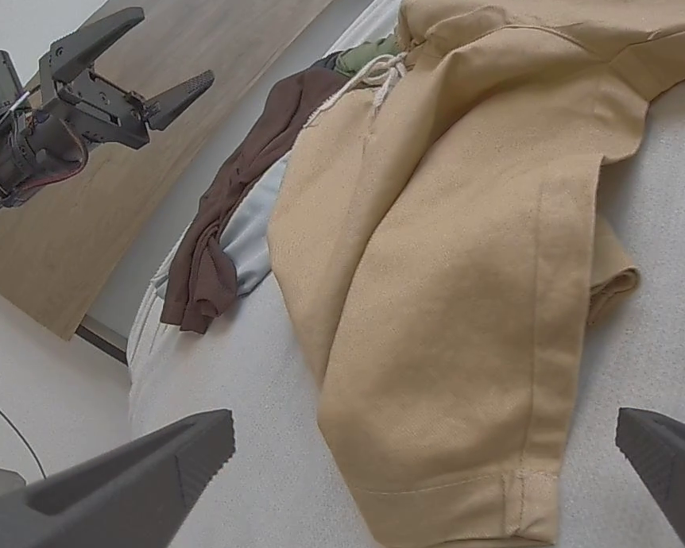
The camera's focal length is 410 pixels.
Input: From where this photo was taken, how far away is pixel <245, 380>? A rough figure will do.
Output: That's 32 cm.
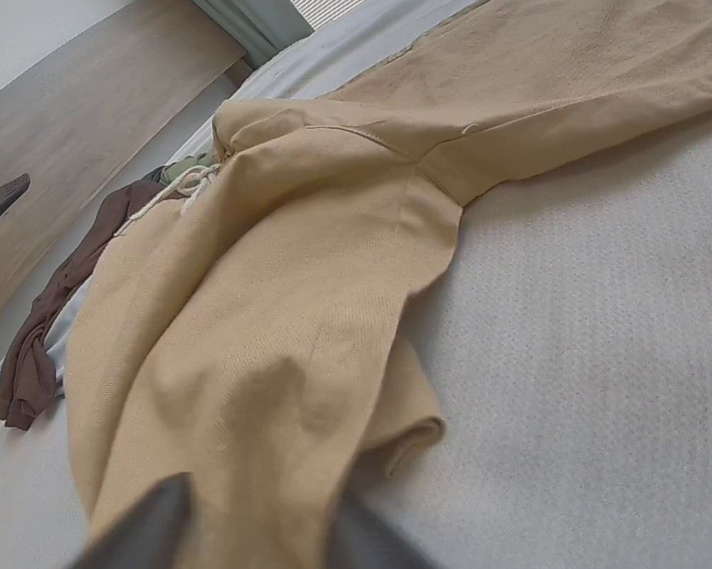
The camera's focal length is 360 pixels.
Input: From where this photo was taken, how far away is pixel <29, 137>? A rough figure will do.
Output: That's 62 cm.
